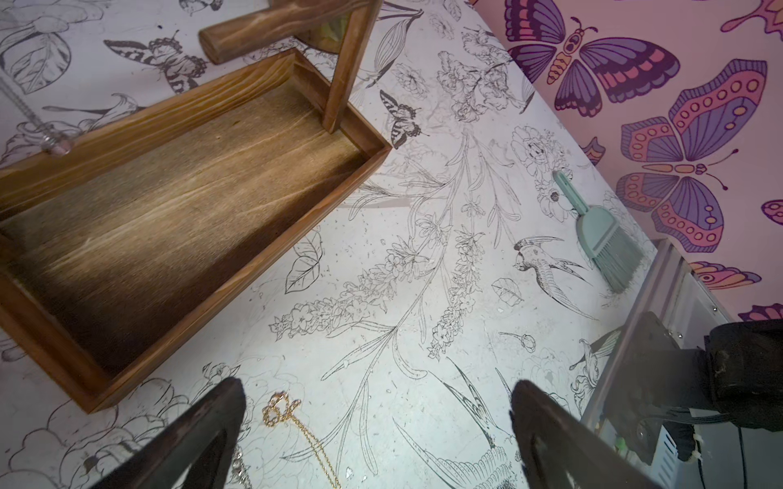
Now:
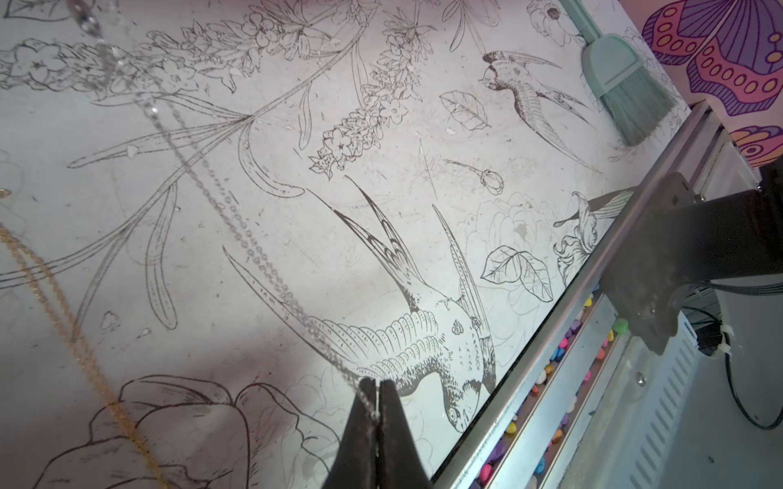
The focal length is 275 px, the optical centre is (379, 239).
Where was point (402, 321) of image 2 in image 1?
[486, 455]
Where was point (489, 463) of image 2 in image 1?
out of view
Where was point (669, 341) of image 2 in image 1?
[655, 453]
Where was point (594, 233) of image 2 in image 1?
[596, 370]
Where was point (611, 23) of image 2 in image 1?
[594, 193]
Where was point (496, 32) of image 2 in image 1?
[520, 224]
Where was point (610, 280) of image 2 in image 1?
[610, 410]
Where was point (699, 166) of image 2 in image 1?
[666, 300]
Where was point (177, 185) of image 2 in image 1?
[367, 381]
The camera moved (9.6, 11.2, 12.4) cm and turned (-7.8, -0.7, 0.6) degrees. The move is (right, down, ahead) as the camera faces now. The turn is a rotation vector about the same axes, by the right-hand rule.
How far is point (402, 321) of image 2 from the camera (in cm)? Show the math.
Match in image 1: (486, 455)
Lens distortion: small, but non-square pixels can throw off triangulation
Estimated depth ≈ 16.3 cm
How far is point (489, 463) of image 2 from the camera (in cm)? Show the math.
Match in image 1: out of view, so can't triangulate
Estimated depth ≈ 16.5 cm
